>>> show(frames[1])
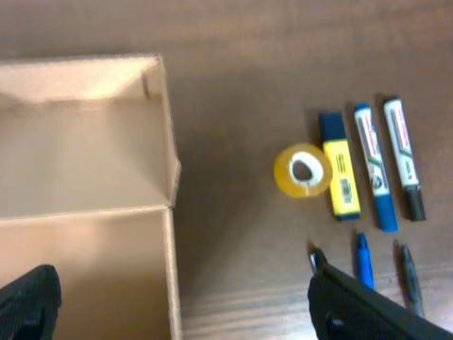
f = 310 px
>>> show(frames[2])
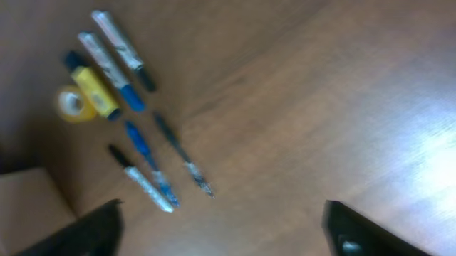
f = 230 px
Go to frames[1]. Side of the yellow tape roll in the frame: right.
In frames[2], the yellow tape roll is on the left.
